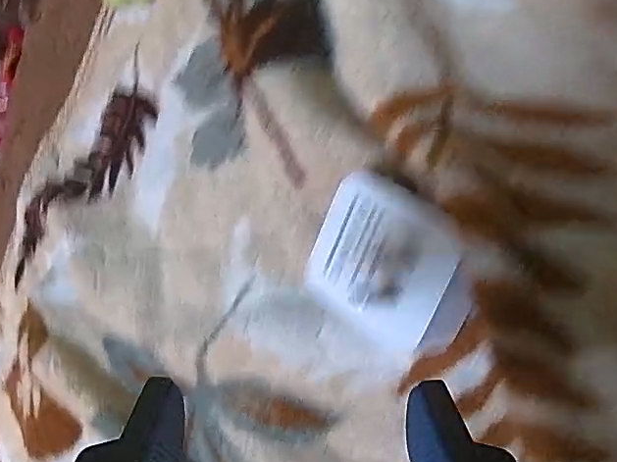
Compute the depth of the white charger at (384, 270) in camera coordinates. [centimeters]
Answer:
16.8 centimeters or so.
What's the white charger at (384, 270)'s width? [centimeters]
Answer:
Best guess: 5.2 centimeters.
